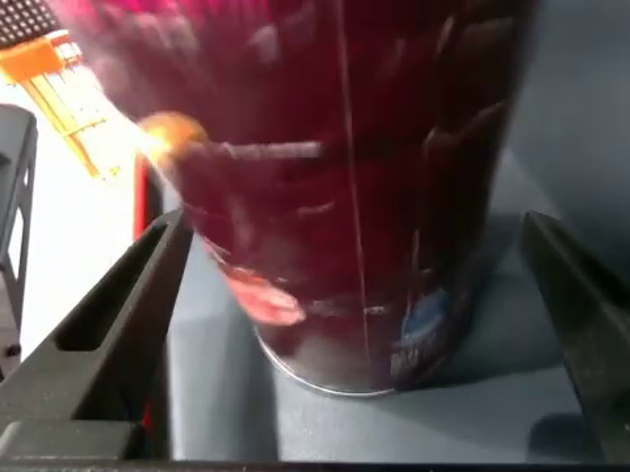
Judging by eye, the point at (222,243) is 8.1 centimetres from the camera.
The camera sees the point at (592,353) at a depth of 8.7 centimetres.
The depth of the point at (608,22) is 21.6 centimetres.
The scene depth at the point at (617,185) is 15.8 centimetres.
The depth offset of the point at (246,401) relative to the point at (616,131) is -3.9 centimetres.
